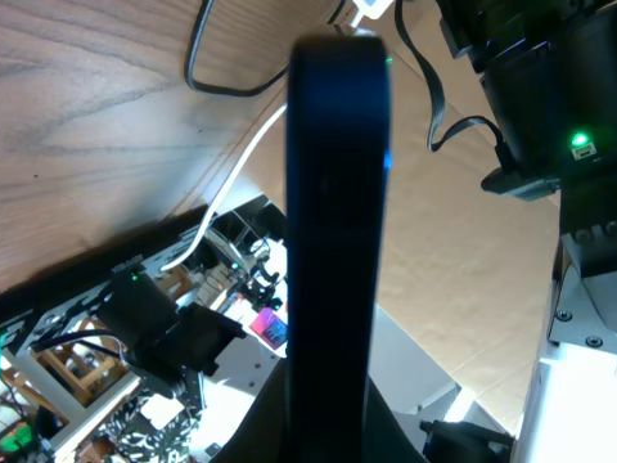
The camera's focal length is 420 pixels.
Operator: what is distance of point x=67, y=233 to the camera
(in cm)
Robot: 33 centimetres
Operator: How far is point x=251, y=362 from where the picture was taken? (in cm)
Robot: 39 centimetres
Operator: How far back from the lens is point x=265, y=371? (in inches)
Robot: 15 inches
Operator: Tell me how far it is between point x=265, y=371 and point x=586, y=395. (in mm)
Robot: 257 millimetres
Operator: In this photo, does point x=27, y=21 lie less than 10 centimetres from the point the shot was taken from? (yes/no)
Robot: no
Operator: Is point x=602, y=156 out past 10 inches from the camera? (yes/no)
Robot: no
